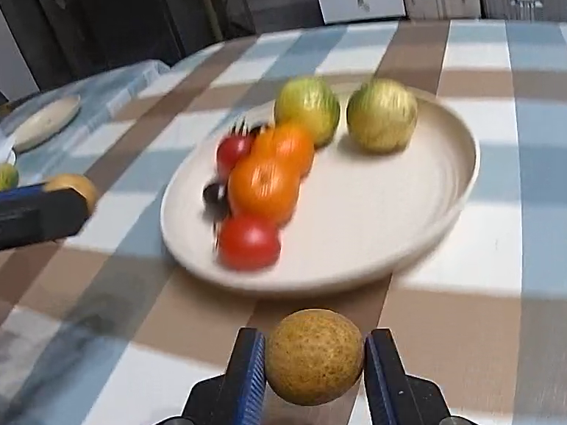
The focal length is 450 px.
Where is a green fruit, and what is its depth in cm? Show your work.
Pixel: (306, 102)
Edges: (280, 90), (338, 124)
Size in pixels = sqrt((338 - 280)^2 + (124 - 90)^2) = 67 px
True size: about 4.8 cm
Depth = focal length * true size / size in pixels = 450 * 4.8 / 67 = 32.2 cm
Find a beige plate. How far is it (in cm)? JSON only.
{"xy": [367, 215], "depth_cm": 26.3}
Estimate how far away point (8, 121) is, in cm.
108.7
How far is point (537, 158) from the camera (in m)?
0.27
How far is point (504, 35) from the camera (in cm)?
42.8
